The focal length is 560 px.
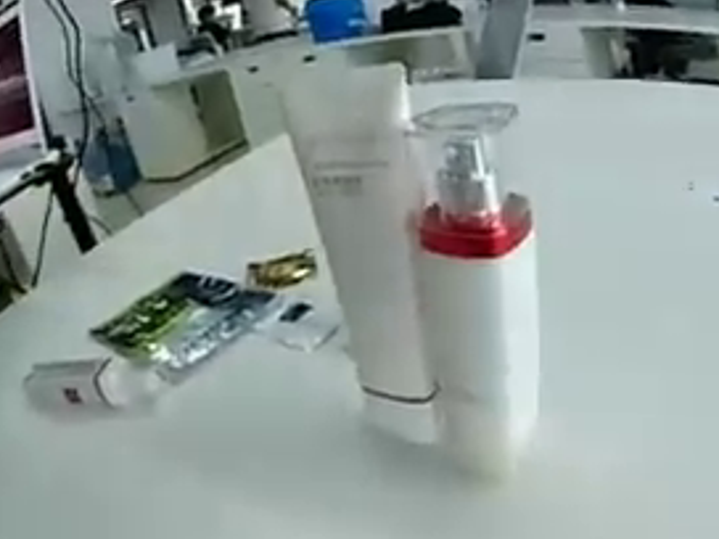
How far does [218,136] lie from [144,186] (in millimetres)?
653

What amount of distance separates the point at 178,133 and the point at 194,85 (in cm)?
37.2

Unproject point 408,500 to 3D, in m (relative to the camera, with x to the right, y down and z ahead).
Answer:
(0.025, 0.110, 0.252)

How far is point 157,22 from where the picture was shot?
5.098m

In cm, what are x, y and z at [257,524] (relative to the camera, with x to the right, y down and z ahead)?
(-4.9, 12.7, 25.4)

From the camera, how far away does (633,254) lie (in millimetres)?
409

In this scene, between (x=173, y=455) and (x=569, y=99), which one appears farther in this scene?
(x=569, y=99)

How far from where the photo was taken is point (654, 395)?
277 mm

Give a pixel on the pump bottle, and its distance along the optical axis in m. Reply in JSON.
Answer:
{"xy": [479, 321], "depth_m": 0.212}

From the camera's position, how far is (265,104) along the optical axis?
9.938 feet

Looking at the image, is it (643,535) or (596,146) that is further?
(596,146)

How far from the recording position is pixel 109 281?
581mm

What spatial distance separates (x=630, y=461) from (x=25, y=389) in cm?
42.2

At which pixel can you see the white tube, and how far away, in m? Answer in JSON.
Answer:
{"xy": [358, 228], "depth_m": 0.234}

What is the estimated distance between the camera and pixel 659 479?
0.747ft

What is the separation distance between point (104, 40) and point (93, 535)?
4478 millimetres

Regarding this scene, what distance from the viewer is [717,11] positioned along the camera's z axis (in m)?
2.822

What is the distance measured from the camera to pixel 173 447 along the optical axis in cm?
31.6

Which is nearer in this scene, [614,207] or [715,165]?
[614,207]
